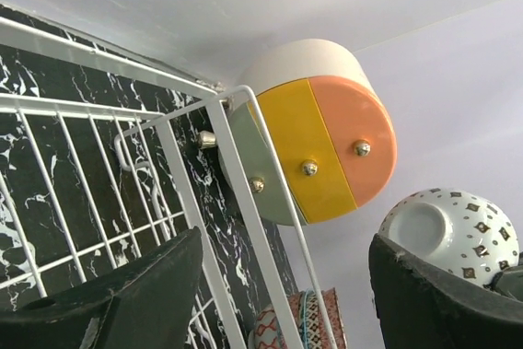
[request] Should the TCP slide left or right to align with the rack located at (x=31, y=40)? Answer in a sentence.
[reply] Relative to my fingers, the rack located at (x=31, y=40) is on my left.
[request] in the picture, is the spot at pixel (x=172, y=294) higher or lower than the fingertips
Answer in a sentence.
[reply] In the picture, the spot at pixel (x=172, y=294) appears lower than the fingertips.
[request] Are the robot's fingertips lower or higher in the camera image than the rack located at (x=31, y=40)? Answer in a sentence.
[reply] The robot's fingertips are lower in the camera image.
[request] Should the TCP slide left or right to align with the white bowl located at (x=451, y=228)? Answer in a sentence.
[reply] Relative to my fingers, the white bowl located at (x=451, y=228) is on my right.
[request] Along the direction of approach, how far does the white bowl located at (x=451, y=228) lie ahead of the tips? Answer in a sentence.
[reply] Projected onto the approach axis, the distance from the fingertips to the white bowl located at (x=451, y=228) comes to 7.3 cm.
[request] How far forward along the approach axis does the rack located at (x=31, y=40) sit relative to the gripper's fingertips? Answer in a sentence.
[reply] The remaining forward travel before the fingers are even with the rack located at (x=31, y=40) is 5.4 cm.
